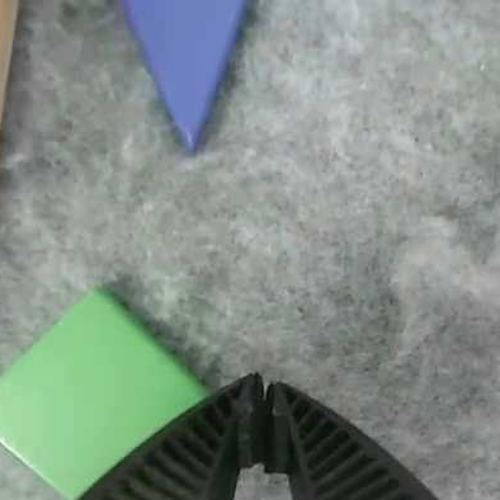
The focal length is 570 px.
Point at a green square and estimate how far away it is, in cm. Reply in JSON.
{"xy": [81, 407], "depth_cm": 11.4}
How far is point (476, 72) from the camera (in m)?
0.131
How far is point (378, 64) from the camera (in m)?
0.129
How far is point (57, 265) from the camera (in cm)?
12.3
